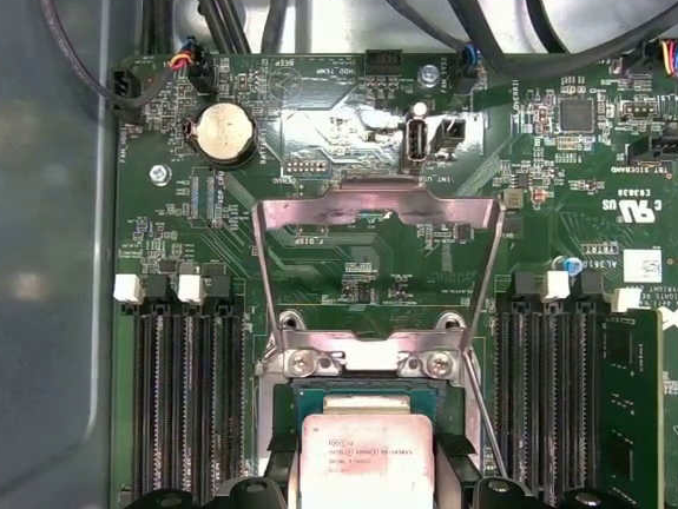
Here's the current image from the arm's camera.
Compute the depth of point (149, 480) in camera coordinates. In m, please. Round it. 0.16 meters.
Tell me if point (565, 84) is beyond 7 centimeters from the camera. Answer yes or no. Yes.
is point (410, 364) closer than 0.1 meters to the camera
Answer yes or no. No.
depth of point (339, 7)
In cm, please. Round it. 18 centimeters.
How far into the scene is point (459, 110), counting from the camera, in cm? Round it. 17 centimeters.
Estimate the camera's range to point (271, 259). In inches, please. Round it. 6 inches.
